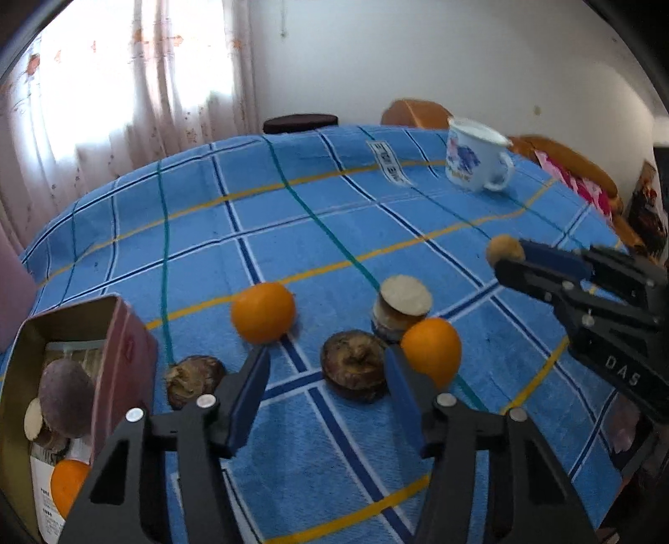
Looking through the camera, the spot at [320, 426] is about 0.12 meters away.
For the spot at [533, 366] versus the open pink tin near [125, 355], the deeper object is the spot at [533, 366].
The cut root slice near [402, 304] sits 0.14 meters from the camera.
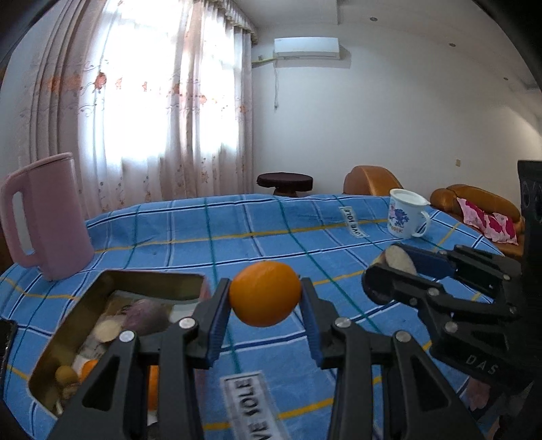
Looking through the camera, the mug near [405, 213] is about 0.38 meters away.
For the metal tin near [112, 281] versus the spot at [375, 182], the deeper object is the spot at [375, 182].
The spot at [278, 299] sits 0.10 meters from the camera.
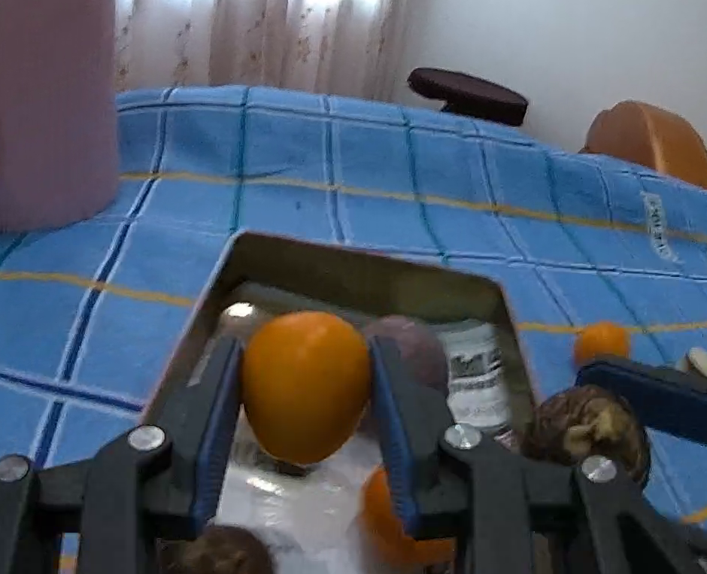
Looking through the camera, the small orange near [602, 343] is about 0.25 meters away.
For the spot at [255, 449] versus the metal tray near [364, 264], the deeper object is the metal tray near [364, 264].
The pink jug near [18, 74] sits 0.21 meters from the camera.
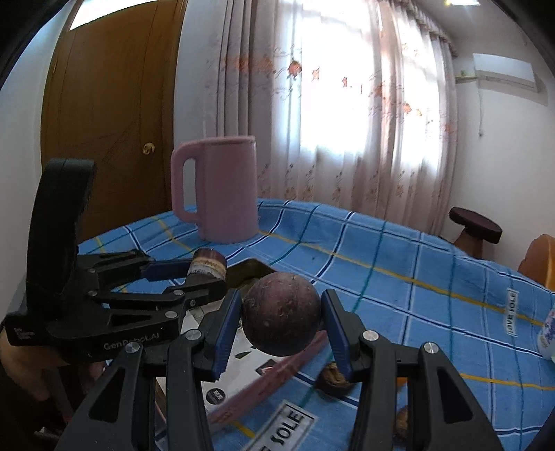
Looking through the camera, the round dark purple fruit near [280, 314] is about 0.10 meters away.
For the spot at [418, 84] versus the spot at [105, 238], the deeper object is the spot at [418, 84].
The spot at [197, 263] sits 0.17 meters from the camera.
